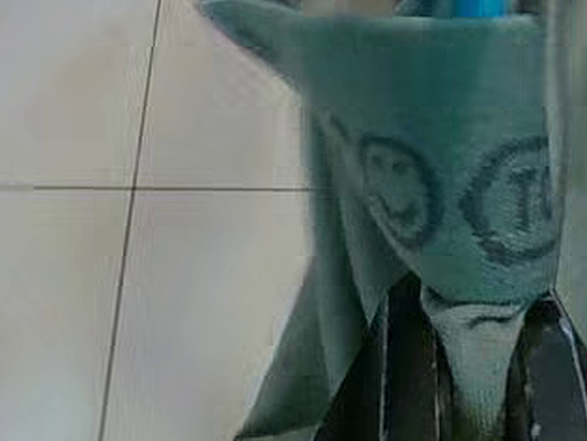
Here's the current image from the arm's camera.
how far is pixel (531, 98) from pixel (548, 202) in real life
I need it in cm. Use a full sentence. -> The vector from pixel (548, 202) to pixel (531, 98) has a length of 1.3 centimetres.
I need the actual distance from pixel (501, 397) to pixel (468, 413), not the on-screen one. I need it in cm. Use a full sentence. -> Pixel (501, 397) and pixel (468, 413) sit about 0.4 centimetres from each other.
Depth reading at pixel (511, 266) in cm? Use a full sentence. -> From the viewpoint of this photo, pixel (511, 266) is 7.5 centimetres away.
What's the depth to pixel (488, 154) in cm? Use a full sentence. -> Pixel (488, 154) appears at a camera distance of 7.0 centimetres.
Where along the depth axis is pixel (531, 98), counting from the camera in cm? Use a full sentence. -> The camera is separated from pixel (531, 98) by 6.7 centimetres.
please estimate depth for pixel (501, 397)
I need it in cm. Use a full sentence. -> Pixel (501, 397) is at a depth of 7.6 centimetres.
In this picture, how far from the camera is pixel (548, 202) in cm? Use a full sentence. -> From the look of it, pixel (548, 202) is 7.4 centimetres from the camera.
